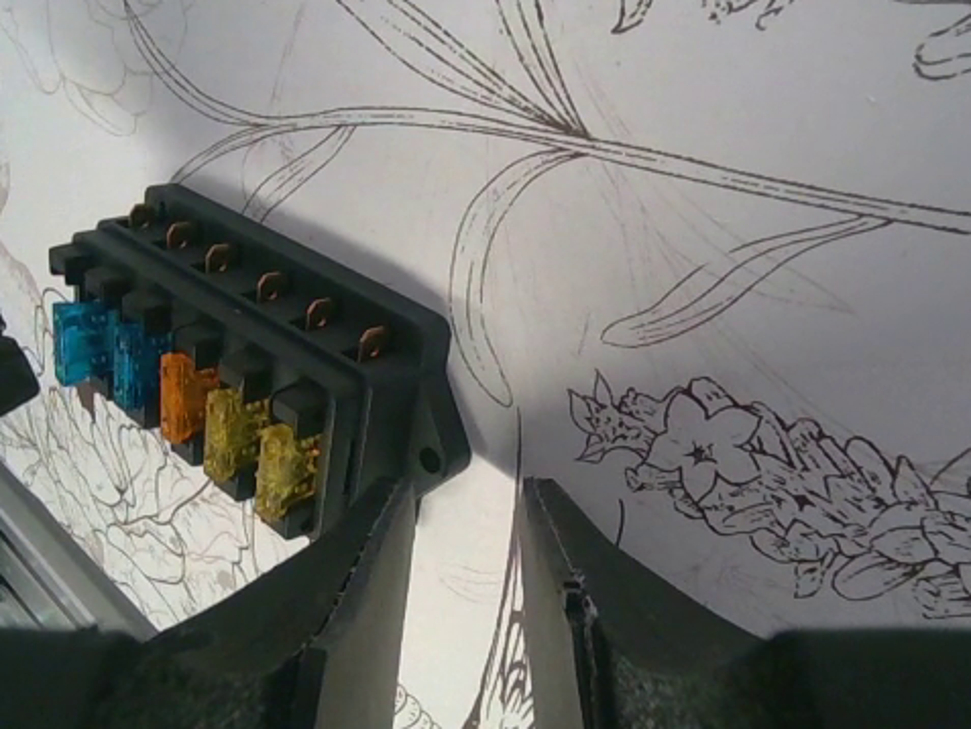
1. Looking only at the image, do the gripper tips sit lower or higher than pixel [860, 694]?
Higher
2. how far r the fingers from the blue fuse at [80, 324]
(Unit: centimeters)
9.0 centimeters
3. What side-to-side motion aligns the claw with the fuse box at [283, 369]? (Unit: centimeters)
Left 3.0 centimeters
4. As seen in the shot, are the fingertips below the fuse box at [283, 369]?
Yes
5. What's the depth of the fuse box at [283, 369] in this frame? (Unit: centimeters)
14.8 centimeters
